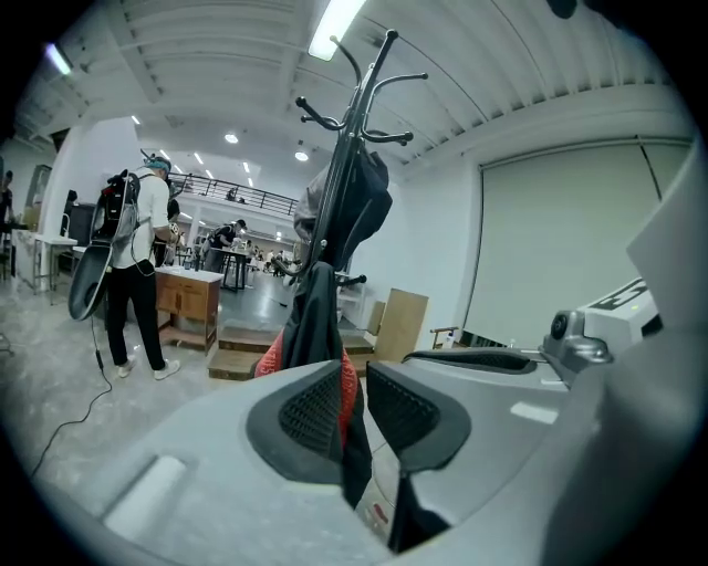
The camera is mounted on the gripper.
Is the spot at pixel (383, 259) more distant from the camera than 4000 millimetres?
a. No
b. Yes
a
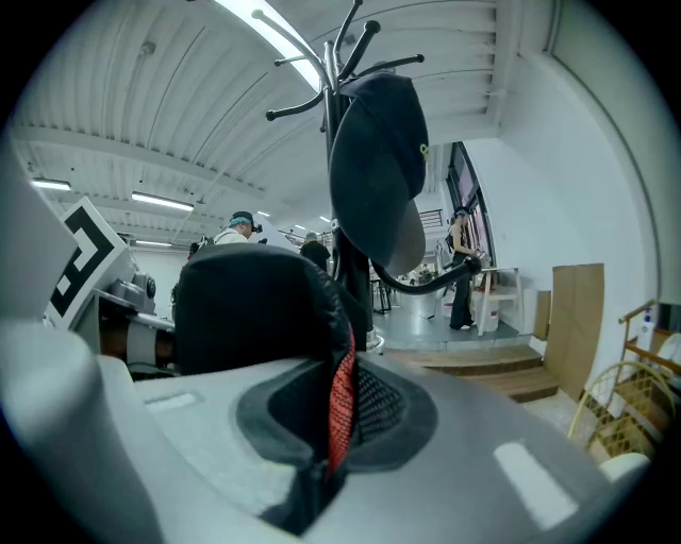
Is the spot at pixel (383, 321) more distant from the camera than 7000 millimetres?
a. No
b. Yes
a
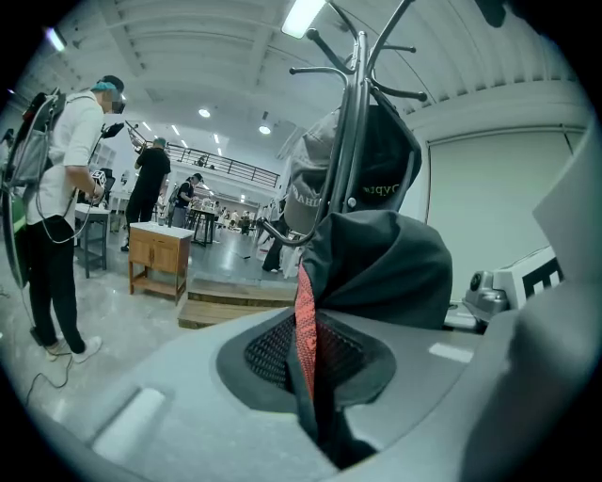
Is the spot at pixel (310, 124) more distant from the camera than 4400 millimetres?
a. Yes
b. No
b
